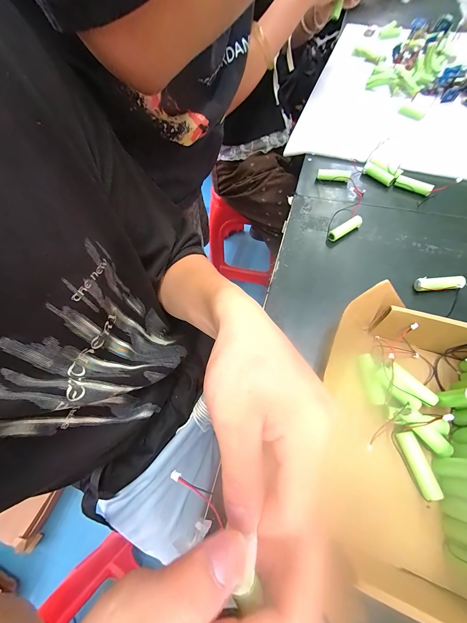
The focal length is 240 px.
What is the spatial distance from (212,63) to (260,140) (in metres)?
0.426

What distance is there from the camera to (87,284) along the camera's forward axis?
188 millimetres

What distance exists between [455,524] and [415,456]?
51mm

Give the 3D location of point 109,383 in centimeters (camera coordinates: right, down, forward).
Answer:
(-10.9, 6.3, 21.5)

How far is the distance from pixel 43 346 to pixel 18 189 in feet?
0.333

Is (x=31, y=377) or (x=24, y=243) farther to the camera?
(x=31, y=377)

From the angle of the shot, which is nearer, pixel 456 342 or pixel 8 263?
pixel 8 263

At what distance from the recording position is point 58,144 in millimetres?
151

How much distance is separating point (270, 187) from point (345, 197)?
0.354 meters

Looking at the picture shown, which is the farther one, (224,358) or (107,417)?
(107,417)

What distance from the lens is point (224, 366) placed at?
135mm

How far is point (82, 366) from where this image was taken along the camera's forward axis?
0.214m

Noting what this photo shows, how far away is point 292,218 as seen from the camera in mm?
366

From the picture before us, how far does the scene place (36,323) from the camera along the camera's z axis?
0.164m

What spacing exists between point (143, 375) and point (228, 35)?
398 mm

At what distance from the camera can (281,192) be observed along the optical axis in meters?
0.682

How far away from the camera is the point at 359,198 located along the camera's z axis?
1.218ft

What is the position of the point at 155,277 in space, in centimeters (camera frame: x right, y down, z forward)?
(-8.5, -3.7, 26.7)

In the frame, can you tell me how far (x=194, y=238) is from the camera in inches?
11.75

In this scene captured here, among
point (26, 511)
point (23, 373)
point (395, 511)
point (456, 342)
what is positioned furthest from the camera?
point (26, 511)

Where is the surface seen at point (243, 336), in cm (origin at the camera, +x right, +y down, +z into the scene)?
(0.6, 1.4, 14.2)

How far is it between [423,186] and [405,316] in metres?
0.260

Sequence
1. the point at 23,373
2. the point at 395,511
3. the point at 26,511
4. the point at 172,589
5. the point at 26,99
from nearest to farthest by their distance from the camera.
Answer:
the point at 172,589 → the point at 26,99 → the point at 23,373 → the point at 395,511 → the point at 26,511
